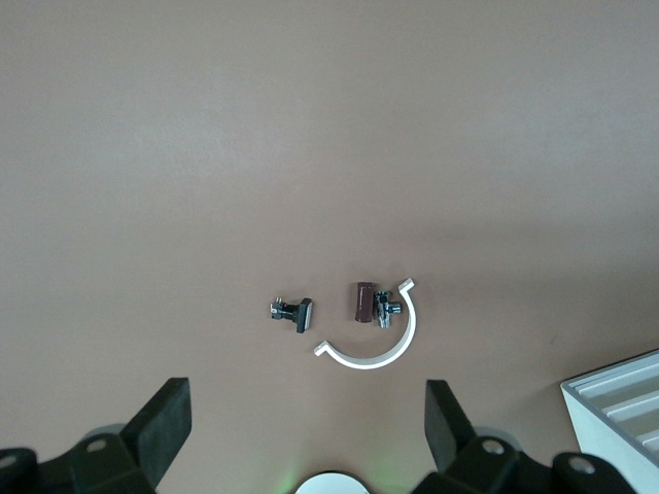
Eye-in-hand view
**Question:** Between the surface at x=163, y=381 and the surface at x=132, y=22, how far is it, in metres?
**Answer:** 0.572 m

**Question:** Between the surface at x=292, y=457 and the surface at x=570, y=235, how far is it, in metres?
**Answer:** 0.609 m

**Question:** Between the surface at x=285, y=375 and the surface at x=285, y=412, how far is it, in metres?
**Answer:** 0.070 m

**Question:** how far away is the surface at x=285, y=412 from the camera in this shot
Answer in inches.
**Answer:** 27.4 in

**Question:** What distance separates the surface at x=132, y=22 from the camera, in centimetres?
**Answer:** 58.2 cm

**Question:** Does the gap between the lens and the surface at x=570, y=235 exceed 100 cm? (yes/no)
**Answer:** no

